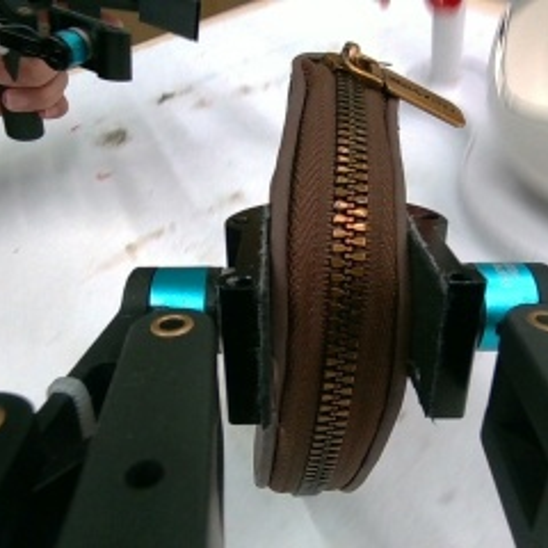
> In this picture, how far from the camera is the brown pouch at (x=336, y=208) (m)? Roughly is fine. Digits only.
0.09
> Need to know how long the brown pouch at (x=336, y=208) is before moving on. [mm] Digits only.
91
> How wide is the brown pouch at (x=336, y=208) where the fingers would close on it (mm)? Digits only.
25
